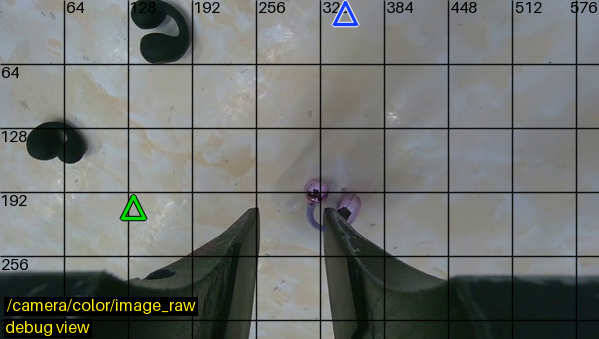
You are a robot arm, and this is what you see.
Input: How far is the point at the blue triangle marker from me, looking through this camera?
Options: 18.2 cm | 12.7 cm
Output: 12.7 cm
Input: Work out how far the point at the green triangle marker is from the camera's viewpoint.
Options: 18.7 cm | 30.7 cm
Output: 18.7 cm
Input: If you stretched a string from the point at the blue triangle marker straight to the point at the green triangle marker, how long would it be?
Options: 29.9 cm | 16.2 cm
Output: 16.2 cm
